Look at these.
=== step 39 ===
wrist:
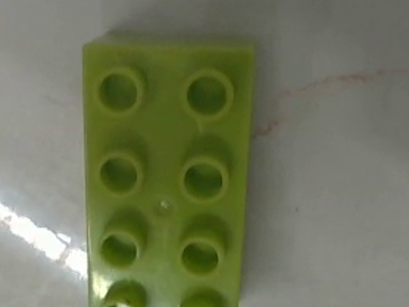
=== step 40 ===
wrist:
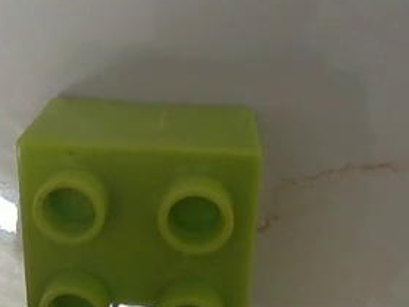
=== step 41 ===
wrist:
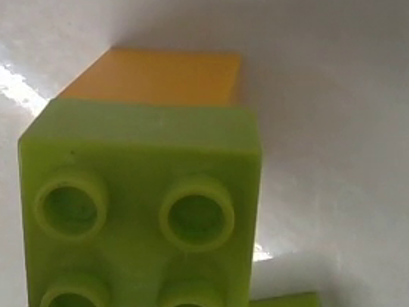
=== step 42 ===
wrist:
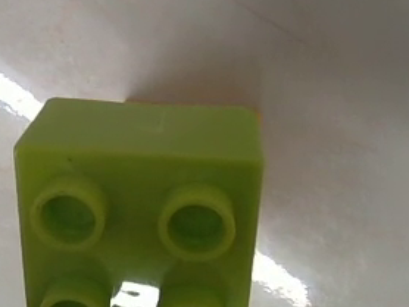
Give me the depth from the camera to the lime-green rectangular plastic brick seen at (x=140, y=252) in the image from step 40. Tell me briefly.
7.7 centimetres or so.
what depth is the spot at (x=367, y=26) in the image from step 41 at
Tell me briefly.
Depth: 12.7 centimetres.
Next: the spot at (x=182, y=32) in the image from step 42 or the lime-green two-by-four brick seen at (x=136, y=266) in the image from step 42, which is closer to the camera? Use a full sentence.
The nearer one is the lime-green two-by-four brick seen at (x=136, y=266) in the image from step 42.
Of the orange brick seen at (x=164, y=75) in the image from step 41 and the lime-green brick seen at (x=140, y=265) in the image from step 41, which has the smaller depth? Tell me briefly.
The lime-green brick is the nearer one.
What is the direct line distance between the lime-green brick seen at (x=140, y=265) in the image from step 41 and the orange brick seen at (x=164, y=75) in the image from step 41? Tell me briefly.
5.0 centimetres
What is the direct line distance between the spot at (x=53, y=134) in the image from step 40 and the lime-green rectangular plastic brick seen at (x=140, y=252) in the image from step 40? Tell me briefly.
Approximately 1.9 centimetres.
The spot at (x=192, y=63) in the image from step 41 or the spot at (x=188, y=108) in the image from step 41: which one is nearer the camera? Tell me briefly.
Closer: the spot at (x=188, y=108) in the image from step 41
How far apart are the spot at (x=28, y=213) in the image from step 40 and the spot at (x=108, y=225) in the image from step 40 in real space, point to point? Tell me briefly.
About 1.1 centimetres, straight-line.
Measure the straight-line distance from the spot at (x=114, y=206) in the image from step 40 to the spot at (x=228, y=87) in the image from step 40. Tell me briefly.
They're about 2.7 centimetres apart.
